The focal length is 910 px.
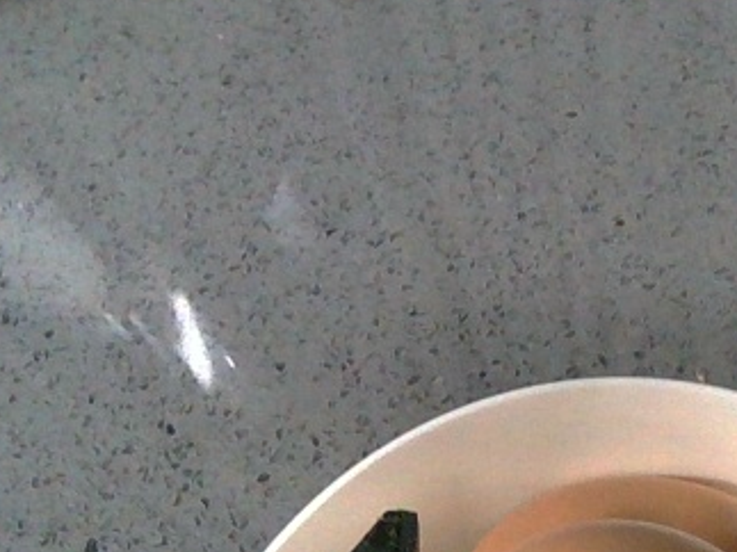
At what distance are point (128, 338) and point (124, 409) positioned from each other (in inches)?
0.84

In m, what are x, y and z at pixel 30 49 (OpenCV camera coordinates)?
(-0.112, -0.076, 0.332)

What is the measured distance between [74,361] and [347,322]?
0.220 feet

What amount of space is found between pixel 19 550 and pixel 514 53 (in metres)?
0.184

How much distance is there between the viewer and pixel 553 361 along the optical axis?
193 millimetres

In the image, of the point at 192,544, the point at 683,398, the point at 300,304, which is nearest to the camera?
the point at 683,398

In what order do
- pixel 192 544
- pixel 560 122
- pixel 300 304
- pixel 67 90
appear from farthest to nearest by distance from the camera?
pixel 67 90, pixel 560 122, pixel 300 304, pixel 192 544

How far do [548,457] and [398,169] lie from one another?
0.422 feet

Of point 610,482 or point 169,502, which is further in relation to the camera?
point 169,502

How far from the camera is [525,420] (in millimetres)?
133

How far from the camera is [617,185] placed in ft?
0.738

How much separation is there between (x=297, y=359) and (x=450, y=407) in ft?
0.130

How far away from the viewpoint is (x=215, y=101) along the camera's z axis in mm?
288

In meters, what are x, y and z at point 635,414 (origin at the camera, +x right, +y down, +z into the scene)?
(0.039, 0.020, 0.129)

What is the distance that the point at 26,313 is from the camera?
0.245 meters

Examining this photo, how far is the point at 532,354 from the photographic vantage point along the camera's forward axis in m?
0.196

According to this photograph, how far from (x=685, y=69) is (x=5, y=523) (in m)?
0.204

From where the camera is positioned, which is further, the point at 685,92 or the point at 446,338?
the point at 685,92

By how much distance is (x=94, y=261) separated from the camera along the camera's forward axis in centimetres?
25.2

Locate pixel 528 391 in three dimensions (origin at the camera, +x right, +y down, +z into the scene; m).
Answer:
(0.024, 0.017, 0.133)

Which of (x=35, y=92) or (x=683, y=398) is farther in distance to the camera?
(x=35, y=92)

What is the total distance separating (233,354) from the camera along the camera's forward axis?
218 millimetres

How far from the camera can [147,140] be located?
0.283 meters
